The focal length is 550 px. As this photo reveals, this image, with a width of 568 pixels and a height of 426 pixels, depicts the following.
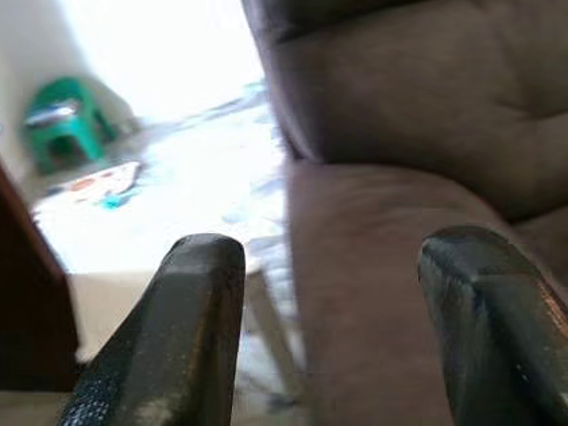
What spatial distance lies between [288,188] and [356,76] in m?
0.192

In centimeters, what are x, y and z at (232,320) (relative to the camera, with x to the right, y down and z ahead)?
(-0.8, 1.7, 8.6)

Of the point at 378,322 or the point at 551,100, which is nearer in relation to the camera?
the point at 378,322

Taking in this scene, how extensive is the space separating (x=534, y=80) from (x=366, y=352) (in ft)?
1.679

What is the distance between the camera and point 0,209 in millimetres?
1045

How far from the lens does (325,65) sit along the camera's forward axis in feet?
2.386

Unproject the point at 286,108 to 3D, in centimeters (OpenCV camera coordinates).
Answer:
(0.4, -14.9, 77.5)

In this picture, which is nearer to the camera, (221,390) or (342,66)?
(221,390)

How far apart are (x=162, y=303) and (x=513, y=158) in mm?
741

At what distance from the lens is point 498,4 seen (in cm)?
72.7

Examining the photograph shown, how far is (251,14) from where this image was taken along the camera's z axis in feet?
2.584

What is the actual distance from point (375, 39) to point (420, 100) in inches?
3.94

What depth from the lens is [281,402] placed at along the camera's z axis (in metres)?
1.127

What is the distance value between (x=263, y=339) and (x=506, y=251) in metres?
0.991

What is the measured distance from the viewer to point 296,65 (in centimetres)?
74.0

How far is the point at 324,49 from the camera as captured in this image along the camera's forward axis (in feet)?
2.390

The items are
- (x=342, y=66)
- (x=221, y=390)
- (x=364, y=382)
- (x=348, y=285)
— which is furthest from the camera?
(x=342, y=66)

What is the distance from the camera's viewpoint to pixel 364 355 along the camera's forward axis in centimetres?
39.7

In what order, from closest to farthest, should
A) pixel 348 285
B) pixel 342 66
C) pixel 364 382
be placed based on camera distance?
pixel 364 382 → pixel 348 285 → pixel 342 66

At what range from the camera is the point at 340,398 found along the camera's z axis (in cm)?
38.0

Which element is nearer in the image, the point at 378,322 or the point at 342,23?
the point at 378,322

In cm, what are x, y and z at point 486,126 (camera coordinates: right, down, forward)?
(27.1, -11.7, 72.5)

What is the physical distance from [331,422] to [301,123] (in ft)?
1.547
